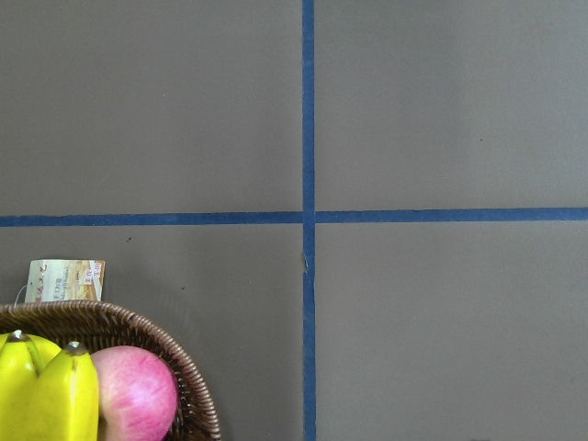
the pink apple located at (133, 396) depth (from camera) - 288 mm
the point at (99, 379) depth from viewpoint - 289 mm
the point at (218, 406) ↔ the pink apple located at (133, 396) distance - 95 mm
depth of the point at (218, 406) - 362 mm
